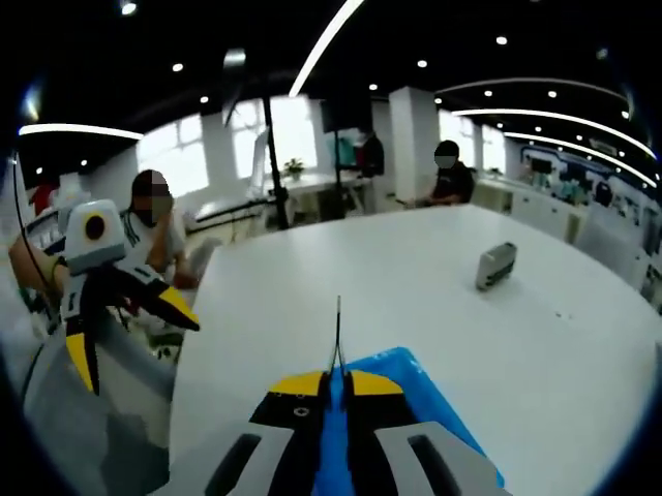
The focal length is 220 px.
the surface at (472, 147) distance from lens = 4.17 m
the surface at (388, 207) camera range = 3.73 m
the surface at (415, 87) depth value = 2.68 m
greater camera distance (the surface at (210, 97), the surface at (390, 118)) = the surface at (390, 118)
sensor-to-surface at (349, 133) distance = 1.82 m
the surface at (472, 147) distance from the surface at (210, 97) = 5.95 m
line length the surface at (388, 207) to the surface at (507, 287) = 3.62 m
